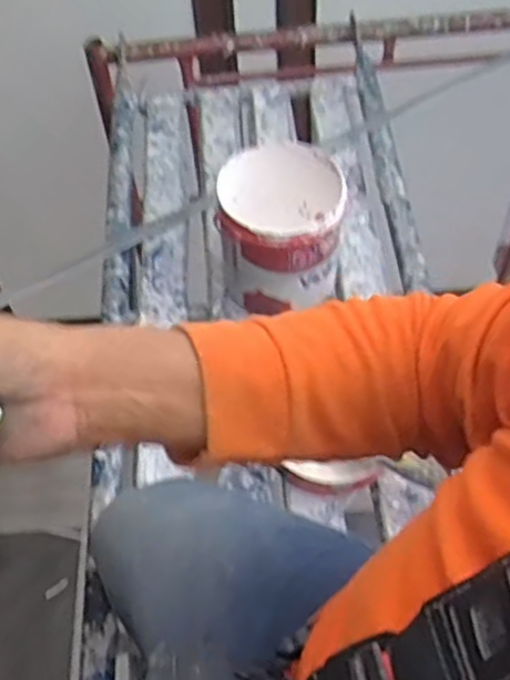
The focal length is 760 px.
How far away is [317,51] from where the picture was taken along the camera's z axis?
5.386 feet

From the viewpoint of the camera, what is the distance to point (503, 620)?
0.249 m

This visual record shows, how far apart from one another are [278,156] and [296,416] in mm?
714

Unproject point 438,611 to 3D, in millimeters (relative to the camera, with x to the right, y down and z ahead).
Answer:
(62, 93, 270)

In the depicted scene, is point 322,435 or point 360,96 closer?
point 322,435

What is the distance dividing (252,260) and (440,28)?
83.8 cm

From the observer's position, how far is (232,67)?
1768mm

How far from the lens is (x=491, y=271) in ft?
8.736

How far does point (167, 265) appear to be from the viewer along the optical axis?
48.23 inches

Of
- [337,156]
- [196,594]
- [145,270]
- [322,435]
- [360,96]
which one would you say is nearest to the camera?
[322,435]

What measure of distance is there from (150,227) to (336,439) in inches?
35.01

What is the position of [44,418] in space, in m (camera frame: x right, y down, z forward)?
(-0.103, 0.038, 0.371)

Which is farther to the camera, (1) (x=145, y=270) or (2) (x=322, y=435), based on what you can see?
(1) (x=145, y=270)

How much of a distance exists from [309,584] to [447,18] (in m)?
1.277

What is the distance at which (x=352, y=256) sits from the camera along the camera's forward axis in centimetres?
121.0

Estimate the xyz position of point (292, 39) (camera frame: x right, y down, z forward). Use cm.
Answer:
(7.9, -63.3, 157.3)

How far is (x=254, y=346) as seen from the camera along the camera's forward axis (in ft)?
1.377

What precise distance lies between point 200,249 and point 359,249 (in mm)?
277

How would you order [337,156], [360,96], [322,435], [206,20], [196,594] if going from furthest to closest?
1. [206,20]
2. [360,96]
3. [337,156]
4. [196,594]
5. [322,435]

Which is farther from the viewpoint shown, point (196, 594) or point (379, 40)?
point (379, 40)

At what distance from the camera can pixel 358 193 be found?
1.315 m

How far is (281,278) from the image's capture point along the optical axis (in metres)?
1.067

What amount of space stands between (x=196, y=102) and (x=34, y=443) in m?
1.181
